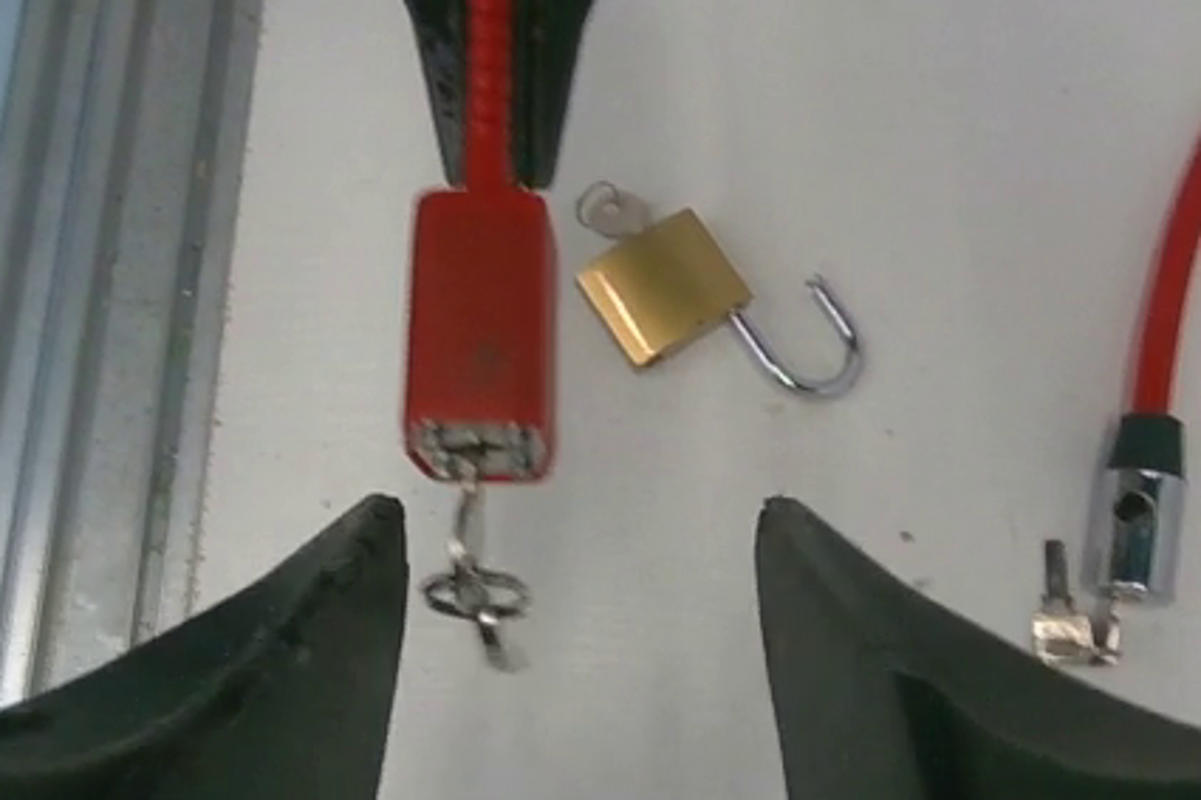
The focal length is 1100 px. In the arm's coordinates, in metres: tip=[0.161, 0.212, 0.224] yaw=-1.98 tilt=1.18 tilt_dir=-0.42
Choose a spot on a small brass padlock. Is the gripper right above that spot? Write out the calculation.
Small brass padlock: pixel (662, 286)
Going straight down, the gripper lands at: (572, 640)
Gap right in the image ≈ 0.028 m
Gap up in the image ≈ 0.116 m
Image right, in the arm's axes = (cos(yaw), sin(yaw)) = (cos(-1.98), sin(-1.98)) = (-0.398, -0.917)
Image up, in the arm's axes = (-sin(yaw), cos(yaw)) = (0.917, -0.398)
Move = gap right × image right + gap up × image up = 0.028 × (-0.398, -0.917) + 0.116 × (0.917, -0.398) = (0.095, -0.072) m
Goal = tip + move = (0.161, 0.212) + (0.095, -0.072) = (0.256, 0.140) m
Distance to move = √(0.095² + (-0.072)²) = 0.119 m
Lined up (within 0.02 m)? 0.119 ≥ 0.02, so no
